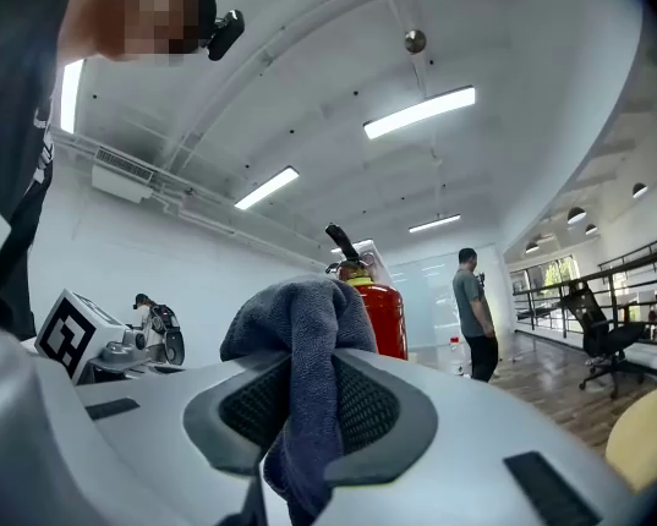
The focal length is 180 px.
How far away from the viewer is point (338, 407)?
3.36 inches

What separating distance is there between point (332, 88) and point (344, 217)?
3234 millimetres

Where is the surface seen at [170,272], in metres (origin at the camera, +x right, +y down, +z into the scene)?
(-2.661, 0.174, 2.504)

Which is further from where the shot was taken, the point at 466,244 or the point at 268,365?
the point at 466,244

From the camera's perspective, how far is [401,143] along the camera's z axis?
2.677m

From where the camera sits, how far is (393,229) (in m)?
5.360

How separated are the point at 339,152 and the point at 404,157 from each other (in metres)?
1.197

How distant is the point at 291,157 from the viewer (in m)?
2.836

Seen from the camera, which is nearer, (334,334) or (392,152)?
(334,334)

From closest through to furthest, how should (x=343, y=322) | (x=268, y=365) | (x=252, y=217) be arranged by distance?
(x=268, y=365) → (x=343, y=322) → (x=252, y=217)

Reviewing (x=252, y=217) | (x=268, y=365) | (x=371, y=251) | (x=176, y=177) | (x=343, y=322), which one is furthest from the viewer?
(x=252, y=217)

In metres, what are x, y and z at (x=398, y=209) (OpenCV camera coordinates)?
(1.811, -1.362, 4.538)

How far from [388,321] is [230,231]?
12.536 feet

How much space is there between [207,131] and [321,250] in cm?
455.7

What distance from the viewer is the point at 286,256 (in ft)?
16.108

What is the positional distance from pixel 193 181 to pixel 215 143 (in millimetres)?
1016

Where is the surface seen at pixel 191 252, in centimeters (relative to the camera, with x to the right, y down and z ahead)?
(-251.5, -18.0, 288.1)

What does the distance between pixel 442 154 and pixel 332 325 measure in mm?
3911

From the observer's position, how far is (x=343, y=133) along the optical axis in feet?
8.247

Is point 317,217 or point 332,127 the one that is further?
point 317,217

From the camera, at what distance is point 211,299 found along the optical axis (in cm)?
304.8

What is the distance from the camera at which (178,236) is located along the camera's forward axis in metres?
2.694

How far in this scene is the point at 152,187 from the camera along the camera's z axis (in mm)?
2035
